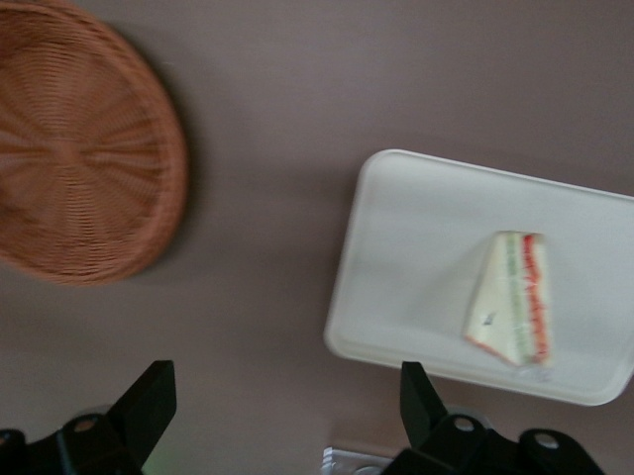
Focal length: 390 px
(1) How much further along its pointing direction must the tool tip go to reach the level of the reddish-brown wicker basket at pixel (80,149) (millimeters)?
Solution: 287 millimeters.
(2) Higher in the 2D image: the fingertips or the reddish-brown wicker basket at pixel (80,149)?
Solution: The reddish-brown wicker basket at pixel (80,149).
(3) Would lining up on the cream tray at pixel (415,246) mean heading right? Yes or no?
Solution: Yes.
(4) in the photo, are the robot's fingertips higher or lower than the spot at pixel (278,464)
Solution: Higher.
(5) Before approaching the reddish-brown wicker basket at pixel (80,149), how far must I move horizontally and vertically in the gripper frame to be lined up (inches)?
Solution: 10.0 inches to the left, 4.4 inches up.
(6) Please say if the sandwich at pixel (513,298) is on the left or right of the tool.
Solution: Right.
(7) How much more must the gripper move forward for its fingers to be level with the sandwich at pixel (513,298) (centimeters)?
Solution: 23.9 centimeters.
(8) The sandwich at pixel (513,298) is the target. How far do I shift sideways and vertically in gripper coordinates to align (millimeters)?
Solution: 220 millimeters to the right, 48 millimeters down.
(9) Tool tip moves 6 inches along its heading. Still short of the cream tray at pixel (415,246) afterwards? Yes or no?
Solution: Yes.
